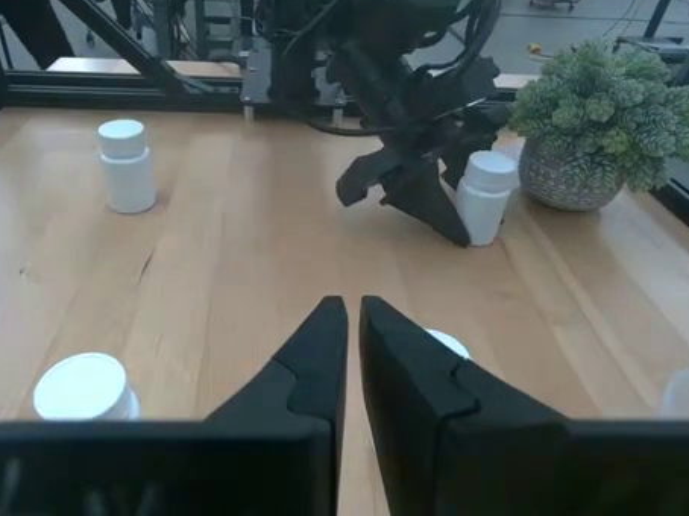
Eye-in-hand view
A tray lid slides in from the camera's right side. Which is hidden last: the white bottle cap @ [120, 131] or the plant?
The white bottle cap
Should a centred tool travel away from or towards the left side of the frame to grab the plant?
Away from
